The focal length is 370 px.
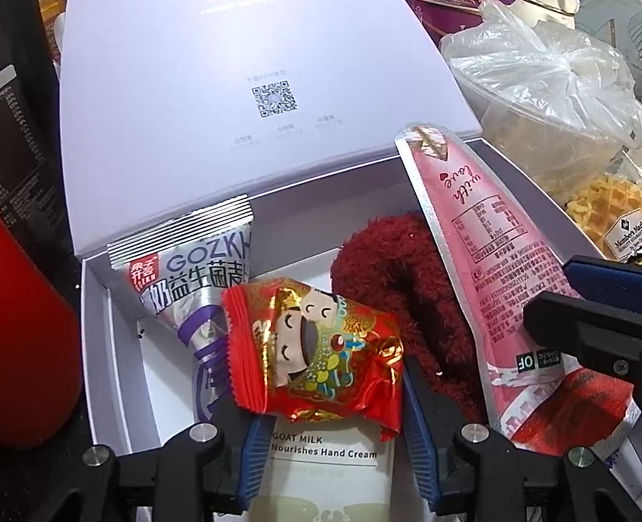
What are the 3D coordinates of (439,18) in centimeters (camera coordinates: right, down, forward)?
(10.7, -22.7, 27.4)

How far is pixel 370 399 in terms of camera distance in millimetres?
103

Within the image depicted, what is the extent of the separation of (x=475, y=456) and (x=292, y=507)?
0.220 ft

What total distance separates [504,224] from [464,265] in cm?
2.3

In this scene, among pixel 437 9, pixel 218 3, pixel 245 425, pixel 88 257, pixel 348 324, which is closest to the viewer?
pixel 245 425

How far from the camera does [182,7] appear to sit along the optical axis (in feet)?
0.552

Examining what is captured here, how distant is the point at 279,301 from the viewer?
0.106 m

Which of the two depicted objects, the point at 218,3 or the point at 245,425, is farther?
the point at 218,3

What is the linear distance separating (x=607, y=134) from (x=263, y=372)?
215 millimetres

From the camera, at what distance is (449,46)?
200 millimetres

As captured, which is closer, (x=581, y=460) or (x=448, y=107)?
(x=581, y=460)

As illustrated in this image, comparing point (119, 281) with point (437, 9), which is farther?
point (437, 9)

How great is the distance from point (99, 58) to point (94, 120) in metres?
0.044

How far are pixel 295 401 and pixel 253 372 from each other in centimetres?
1.7

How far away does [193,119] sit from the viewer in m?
0.158

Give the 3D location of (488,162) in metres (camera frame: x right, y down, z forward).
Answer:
(0.095, -0.057, 0.189)

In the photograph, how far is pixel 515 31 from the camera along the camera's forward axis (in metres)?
0.201

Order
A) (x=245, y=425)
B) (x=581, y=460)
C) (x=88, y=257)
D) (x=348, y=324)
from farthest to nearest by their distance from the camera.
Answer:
(x=88, y=257) → (x=348, y=324) → (x=245, y=425) → (x=581, y=460)

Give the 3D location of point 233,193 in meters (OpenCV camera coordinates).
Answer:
(-0.038, -0.030, 0.157)

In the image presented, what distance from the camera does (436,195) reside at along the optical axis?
0.447ft

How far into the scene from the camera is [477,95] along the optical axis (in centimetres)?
18.2

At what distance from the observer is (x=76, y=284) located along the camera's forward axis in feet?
0.664

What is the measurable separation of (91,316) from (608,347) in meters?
0.179
